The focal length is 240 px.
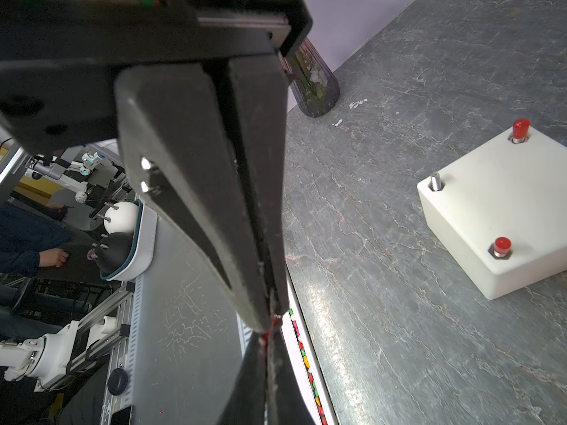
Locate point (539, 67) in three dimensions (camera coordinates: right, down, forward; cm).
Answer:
(37.0, -19.7, 37.6)

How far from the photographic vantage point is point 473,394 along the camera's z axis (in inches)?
10.85

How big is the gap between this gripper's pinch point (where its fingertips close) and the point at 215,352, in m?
0.440

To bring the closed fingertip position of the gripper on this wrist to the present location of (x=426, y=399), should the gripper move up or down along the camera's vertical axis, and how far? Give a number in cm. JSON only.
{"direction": "down", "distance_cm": 15.0}

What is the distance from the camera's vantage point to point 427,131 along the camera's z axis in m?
0.424

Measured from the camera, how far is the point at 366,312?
35.9cm

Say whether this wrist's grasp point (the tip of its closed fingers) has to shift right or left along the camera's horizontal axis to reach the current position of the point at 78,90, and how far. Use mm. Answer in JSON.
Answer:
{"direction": "left", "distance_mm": 38}

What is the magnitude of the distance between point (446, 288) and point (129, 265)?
28.74 inches

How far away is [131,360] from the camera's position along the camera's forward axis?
58.2 cm

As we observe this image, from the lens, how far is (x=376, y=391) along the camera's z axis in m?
0.316

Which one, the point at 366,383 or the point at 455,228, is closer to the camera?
the point at 455,228

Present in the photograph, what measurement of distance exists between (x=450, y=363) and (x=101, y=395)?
0.801 meters

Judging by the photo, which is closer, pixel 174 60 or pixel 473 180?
pixel 174 60

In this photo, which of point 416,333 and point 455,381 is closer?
point 455,381

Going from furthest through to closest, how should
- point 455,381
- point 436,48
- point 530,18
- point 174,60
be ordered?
point 436,48 > point 530,18 > point 455,381 > point 174,60

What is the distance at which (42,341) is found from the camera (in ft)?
2.418

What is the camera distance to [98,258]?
0.641m

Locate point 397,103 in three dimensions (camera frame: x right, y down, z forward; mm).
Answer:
(219, -199, 481)

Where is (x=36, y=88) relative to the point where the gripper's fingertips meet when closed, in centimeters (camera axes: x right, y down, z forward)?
(-4.3, -7.2, -5.2)

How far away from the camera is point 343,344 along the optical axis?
35.7 cm

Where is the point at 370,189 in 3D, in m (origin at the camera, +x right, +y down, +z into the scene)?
(0.151, -0.039, 0.436)

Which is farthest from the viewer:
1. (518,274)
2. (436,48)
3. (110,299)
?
(110,299)

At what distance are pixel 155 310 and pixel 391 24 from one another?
0.889 metres

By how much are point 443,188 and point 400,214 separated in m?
0.127

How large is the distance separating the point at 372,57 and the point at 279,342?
25.76 inches

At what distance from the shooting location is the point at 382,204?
0.413 metres

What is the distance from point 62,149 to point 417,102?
53.1 cm
